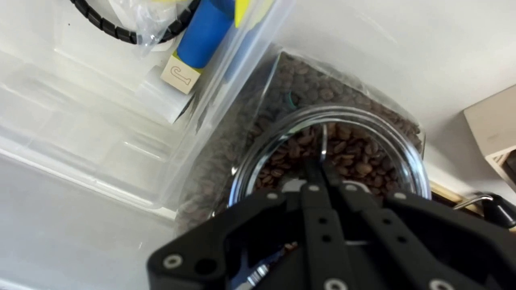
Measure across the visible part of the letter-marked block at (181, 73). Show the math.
Actual size ≈ 2.9 cm
Edges: (166, 64), (195, 82)
Size in pixels = sqrt((195 - 166)^2 + (82 - 64)^2) = 34 px
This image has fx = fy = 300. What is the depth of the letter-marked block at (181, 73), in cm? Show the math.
Distance from the camera = focal length * actual size / size in pixels = 300 * 2.9 / 34 = 25.6 cm
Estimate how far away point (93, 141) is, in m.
0.32
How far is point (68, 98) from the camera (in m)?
0.33
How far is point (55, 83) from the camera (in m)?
0.33
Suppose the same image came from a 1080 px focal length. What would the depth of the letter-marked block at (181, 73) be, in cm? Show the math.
Distance from the camera = focal length * actual size / size in pixels = 1080 * 2.9 / 34 = 92.1 cm
